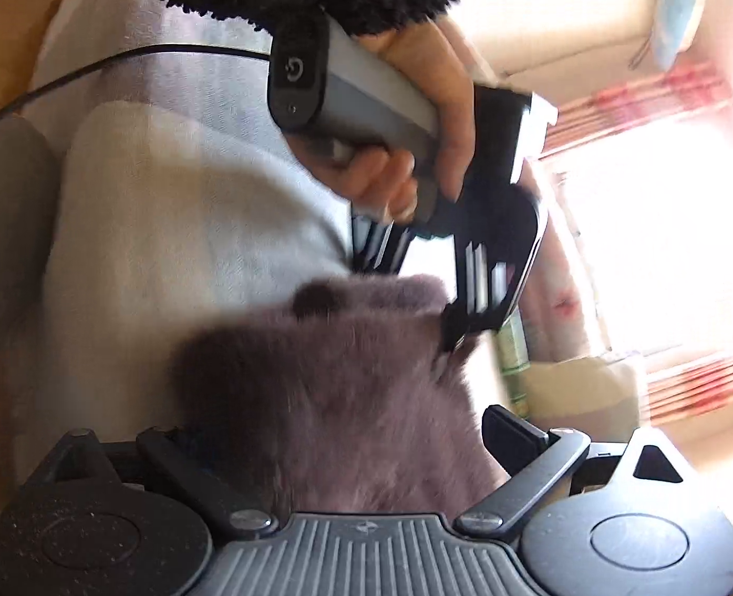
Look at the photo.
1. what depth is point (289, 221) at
22.6cm.
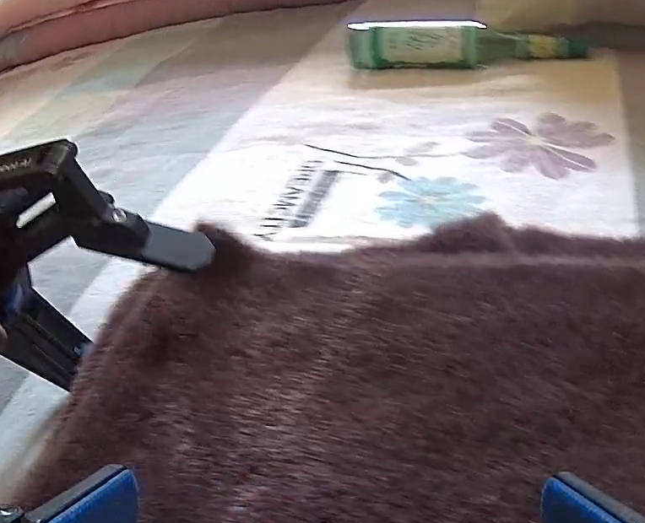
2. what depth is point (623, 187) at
37.8cm.
